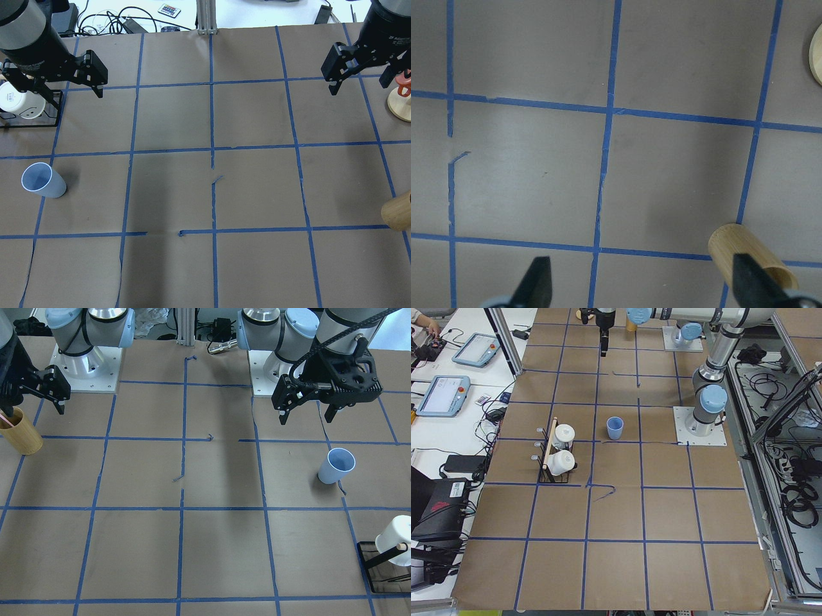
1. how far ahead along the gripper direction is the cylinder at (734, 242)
28.5 centimetres forward.
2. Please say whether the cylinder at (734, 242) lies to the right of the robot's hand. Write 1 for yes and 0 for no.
1
